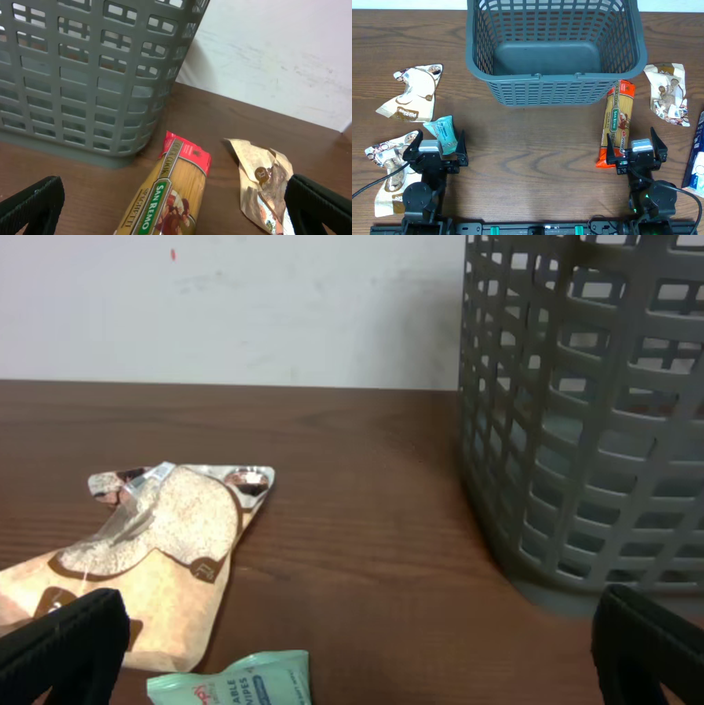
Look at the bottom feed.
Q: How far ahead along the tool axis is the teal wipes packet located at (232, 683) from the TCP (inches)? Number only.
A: 3.1
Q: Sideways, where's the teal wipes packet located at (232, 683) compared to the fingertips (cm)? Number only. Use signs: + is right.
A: -5.2
